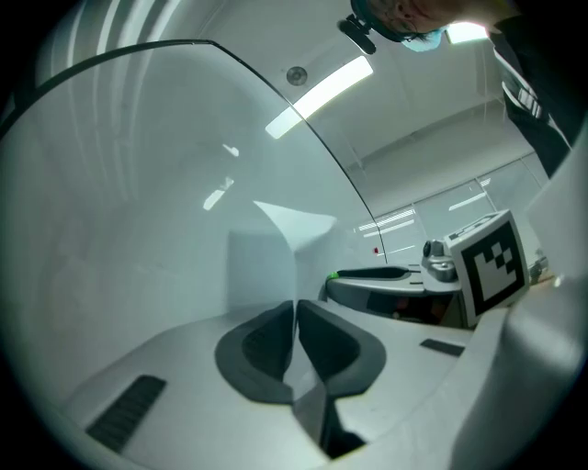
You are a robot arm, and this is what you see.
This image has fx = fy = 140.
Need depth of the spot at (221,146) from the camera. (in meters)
Relative to the camera, the spot at (221,146) sits at a depth of 0.105 meters.
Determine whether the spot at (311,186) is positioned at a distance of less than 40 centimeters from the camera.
yes
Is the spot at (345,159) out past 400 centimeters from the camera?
no
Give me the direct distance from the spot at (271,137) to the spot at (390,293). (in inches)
The estimated distance from the spot at (390,293) to the spot at (271,137) is 9.2 inches.
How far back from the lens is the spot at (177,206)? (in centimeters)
The camera is separated from the spot at (177,206) by 6.9 centimeters.
